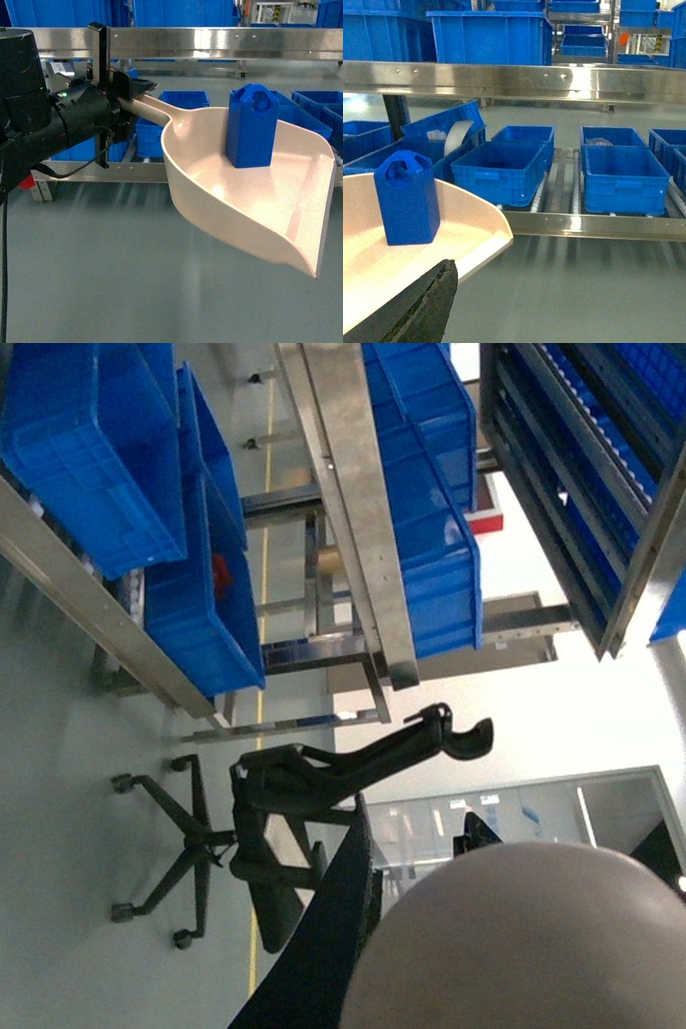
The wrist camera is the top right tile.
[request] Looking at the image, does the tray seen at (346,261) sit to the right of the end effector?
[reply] no
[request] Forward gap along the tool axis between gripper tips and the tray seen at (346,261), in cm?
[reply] roughly 13.8 cm
